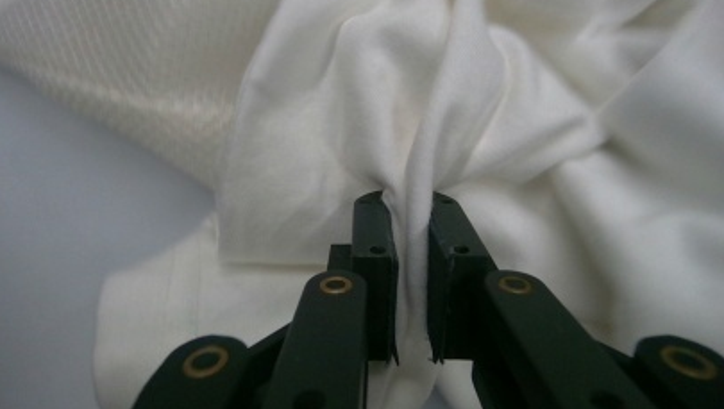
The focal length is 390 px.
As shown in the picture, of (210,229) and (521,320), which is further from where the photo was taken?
(210,229)

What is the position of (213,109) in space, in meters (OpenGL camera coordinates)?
(-0.054, 0.034, -0.141)

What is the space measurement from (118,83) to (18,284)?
0.080 m

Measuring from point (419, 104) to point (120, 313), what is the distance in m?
0.102

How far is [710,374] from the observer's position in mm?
54

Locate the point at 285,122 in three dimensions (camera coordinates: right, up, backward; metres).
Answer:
(-0.022, 0.024, -0.113)

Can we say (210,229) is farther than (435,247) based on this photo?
Yes

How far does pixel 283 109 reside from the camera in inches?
4.44

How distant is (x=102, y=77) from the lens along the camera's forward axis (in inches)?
5.96

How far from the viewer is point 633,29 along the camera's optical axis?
14.5cm

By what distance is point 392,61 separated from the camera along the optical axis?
0.333 feet

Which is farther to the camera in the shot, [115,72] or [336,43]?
[115,72]

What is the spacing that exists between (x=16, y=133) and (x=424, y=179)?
7.35 inches

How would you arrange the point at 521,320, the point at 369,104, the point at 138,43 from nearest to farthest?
the point at 521,320, the point at 369,104, the point at 138,43

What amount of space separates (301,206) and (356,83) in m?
0.037

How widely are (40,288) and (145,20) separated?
10.3cm

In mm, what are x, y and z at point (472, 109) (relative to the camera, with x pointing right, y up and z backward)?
(30, 25, -103)

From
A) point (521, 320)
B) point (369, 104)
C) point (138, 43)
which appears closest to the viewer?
point (521, 320)

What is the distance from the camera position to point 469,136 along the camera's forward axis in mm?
106

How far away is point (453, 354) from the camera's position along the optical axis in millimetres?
78

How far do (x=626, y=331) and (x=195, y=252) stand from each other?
5.37 inches

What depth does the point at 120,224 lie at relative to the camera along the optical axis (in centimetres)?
14.8

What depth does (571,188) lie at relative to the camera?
12.3cm
